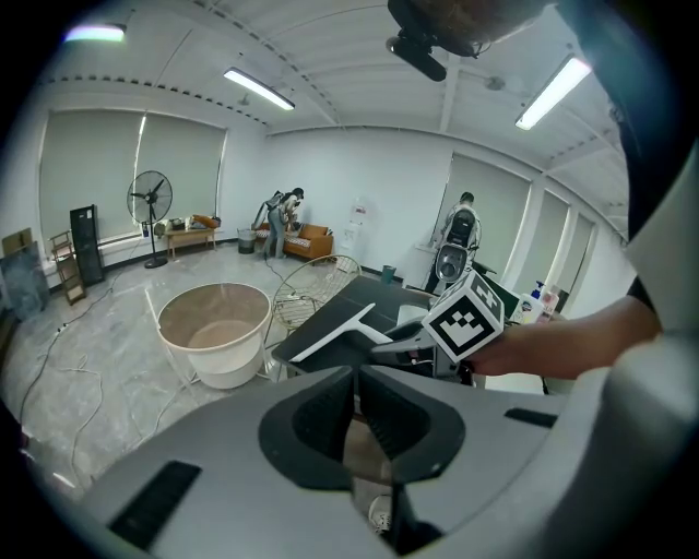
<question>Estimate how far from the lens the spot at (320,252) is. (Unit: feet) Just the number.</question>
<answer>9.8</answer>
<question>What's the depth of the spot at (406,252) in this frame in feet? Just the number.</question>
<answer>9.0</answer>
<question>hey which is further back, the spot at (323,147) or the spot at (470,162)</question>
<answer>spot at (323,147)</answer>
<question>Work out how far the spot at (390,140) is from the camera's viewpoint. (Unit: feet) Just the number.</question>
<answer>7.3</answer>
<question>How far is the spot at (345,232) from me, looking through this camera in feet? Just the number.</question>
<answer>8.8</answer>
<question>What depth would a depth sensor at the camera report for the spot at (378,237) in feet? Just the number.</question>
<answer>9.4</answer>
